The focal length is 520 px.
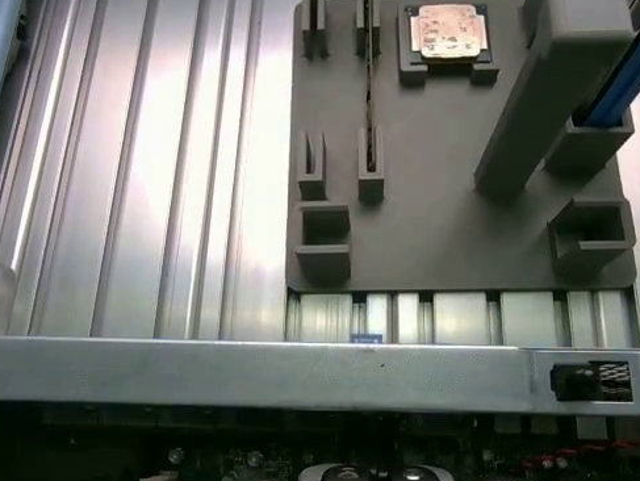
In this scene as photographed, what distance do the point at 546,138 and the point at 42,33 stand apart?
37.2 cm

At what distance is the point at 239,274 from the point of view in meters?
0.32

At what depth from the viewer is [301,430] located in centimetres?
26.8

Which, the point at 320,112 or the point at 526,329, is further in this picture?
the point at 320,112

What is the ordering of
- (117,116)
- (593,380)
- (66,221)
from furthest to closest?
1. (117,116)
2. (66,221)
3. (593,380)

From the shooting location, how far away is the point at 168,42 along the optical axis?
398 millimetres

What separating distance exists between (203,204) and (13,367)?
21.5 cm

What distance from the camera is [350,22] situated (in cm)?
38.5

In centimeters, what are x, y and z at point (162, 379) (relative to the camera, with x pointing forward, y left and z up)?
(13.3, 4.1, -3.6)

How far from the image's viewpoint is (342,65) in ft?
1.23

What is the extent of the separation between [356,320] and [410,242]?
0.192 ft

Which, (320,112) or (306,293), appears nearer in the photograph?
(306,293)

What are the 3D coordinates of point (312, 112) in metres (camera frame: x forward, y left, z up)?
(0.362, 0.005, 0.087)

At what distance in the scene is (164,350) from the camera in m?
0.14

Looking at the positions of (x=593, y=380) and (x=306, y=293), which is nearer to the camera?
(x=593, y=380)

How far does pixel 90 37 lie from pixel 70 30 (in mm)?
19

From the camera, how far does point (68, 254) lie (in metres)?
0.34

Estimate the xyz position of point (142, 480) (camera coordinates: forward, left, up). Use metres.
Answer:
(0.245, 0.086, -0.116)

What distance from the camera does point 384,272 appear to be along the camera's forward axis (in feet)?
1.03

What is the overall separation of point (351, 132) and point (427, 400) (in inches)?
9.97

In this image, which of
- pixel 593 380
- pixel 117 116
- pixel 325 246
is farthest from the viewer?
pixel 117 116

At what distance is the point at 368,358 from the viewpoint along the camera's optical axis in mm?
131

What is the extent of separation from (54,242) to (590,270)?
336 millimetres
